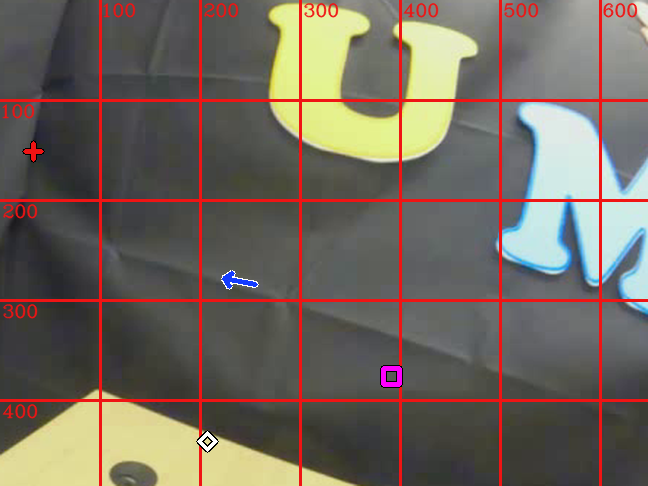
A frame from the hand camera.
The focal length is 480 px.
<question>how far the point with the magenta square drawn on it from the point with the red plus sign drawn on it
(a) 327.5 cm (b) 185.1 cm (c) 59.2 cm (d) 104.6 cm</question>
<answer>(d) 104.6 cm</answer>
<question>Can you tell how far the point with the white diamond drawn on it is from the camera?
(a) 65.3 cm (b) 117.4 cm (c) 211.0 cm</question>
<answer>(a) 65.3 cm</answer>
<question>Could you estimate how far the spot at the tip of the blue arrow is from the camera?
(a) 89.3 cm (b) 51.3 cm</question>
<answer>(a) 89.3 cm</answer>
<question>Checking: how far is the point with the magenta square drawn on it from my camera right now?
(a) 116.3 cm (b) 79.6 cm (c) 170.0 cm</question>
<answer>(b) 79.6 cm</answer>
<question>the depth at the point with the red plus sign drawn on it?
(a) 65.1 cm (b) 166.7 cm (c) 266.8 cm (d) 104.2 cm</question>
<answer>(d) 104.2 cm</answer>
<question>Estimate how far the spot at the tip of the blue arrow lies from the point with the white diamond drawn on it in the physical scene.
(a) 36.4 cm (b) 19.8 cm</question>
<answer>(a) 36.4 cm</answer>
